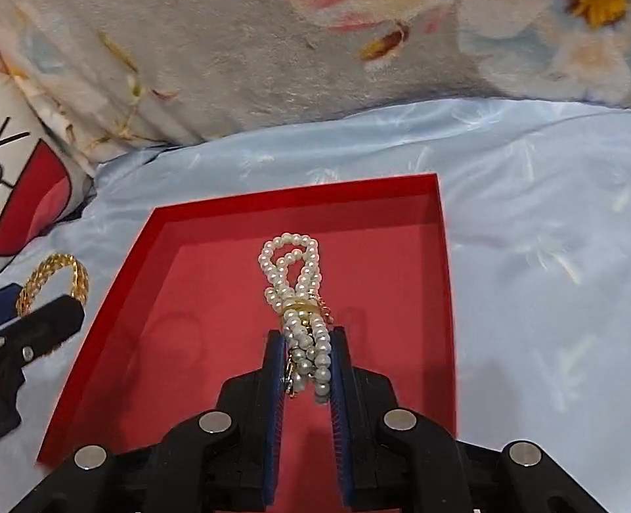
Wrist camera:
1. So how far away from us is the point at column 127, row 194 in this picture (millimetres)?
Around 434 millimetres.
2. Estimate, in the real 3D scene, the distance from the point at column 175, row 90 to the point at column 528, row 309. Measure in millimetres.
They're about 418 millimetres apart.
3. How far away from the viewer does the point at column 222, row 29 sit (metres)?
Somewhere near 0.346 metres.
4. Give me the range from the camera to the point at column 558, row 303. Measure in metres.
I'd say 0.232 metres.
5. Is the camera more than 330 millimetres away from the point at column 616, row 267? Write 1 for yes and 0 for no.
0
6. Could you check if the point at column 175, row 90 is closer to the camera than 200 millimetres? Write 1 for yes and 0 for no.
0
